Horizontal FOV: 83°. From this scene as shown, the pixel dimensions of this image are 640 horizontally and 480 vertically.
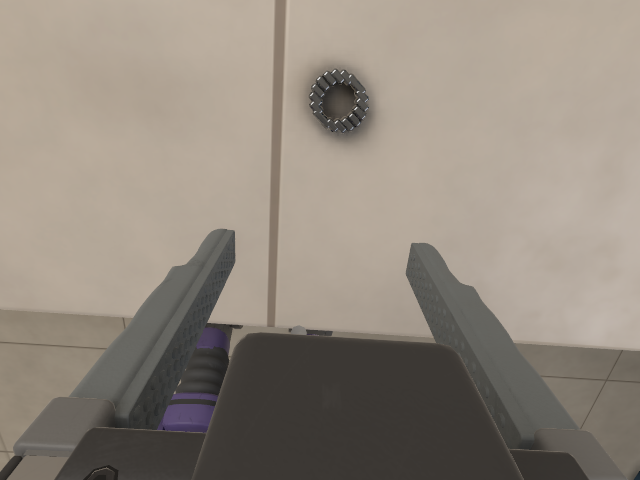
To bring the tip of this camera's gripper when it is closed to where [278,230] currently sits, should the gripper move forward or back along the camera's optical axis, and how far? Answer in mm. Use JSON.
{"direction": "forward", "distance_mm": 112}

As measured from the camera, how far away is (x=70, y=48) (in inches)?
9.05

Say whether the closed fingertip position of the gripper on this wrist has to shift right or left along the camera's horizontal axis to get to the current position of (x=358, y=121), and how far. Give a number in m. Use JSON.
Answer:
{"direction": "right", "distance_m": 0.024}

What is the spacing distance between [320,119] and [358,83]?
1.26 inches

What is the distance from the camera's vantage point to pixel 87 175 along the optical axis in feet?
0.86

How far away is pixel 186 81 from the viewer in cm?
23.8

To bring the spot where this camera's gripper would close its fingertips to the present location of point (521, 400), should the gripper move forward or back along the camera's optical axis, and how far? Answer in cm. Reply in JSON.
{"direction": "back", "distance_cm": 8.6}

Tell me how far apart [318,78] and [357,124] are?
0.04 m

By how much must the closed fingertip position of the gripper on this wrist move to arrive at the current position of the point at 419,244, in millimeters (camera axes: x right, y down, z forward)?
(44, -4, -4)

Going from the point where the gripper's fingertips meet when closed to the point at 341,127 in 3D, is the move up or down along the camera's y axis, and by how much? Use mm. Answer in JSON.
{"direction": "up", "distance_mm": 79}

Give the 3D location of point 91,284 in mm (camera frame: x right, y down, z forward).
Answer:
(-191, 37, 301)

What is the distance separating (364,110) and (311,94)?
0.04 meters

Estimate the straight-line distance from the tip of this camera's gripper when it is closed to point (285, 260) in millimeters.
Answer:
127

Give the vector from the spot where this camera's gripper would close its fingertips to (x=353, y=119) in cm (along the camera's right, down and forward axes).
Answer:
(2.1, -8.4, 6.4)

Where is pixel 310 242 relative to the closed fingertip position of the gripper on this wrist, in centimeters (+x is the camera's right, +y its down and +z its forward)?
(-0.9, -0.4, 11.6)

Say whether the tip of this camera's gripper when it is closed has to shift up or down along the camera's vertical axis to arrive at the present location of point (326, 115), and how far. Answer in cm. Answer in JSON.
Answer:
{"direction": "up", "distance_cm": 9.1}

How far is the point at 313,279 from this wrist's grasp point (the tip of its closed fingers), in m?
0.13

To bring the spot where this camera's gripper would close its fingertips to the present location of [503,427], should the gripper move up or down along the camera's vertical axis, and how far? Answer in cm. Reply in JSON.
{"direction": "down", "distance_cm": 3.7}

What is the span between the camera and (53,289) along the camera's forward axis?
30.3 cm

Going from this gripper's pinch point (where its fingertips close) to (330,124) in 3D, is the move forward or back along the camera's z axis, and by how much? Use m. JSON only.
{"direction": "forward", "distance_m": 0.066}
